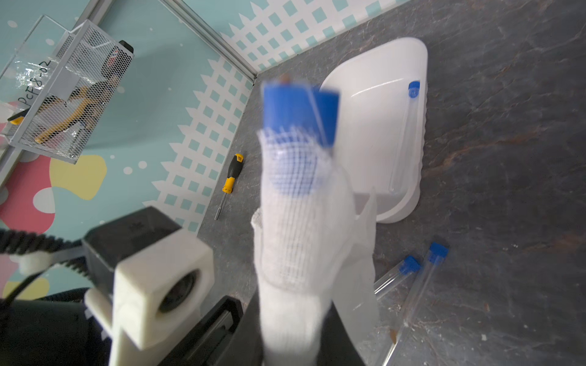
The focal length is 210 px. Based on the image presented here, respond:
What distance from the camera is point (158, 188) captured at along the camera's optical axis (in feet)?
2.050

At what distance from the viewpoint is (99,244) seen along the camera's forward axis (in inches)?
3.30

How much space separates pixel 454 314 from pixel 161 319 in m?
0.261

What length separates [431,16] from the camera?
34.4cm

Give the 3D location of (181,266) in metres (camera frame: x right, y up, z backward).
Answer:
(-0.044, -0.034, -0.084)

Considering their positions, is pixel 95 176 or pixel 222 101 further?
pixel 222 101

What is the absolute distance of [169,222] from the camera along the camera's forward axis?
0.330 feet

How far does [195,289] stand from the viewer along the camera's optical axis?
97 millimetres

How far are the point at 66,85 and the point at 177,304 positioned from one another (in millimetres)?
511

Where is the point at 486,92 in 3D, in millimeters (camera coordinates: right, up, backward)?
(245, 98, -253)

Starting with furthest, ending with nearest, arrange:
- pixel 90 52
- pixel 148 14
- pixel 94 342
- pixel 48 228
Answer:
pixel 148 14 → pixel 48 228 → pixel 90 52 → pixel 94 342

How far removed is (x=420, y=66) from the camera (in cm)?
27.3

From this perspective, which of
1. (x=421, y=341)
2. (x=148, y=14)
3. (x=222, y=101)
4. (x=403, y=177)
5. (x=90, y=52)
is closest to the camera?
(x=421, y=341)

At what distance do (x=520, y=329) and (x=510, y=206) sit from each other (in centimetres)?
10.2

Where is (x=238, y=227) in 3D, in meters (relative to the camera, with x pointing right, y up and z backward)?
(-0.122, -0.115, -0.501)

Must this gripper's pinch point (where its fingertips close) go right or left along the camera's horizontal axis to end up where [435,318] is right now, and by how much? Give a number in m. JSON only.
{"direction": "right", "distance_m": 0.153}

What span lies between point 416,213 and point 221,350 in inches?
9.84

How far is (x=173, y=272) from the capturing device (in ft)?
0.265

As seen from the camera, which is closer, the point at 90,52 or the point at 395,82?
the point at 395,82

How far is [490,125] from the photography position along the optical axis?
23.9 centimetres

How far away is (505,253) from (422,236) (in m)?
0.069

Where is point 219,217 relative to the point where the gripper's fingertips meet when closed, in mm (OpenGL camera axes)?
(-193, -56, -482)

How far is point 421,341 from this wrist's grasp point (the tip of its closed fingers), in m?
0.213

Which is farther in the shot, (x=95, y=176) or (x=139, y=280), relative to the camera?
(x=95, y=176)

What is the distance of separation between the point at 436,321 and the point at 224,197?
512 millimetres

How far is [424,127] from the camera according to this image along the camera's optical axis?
0.266 metres

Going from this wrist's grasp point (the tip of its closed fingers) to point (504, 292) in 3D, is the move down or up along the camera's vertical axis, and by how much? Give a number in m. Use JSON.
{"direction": "down", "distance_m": 0.048}
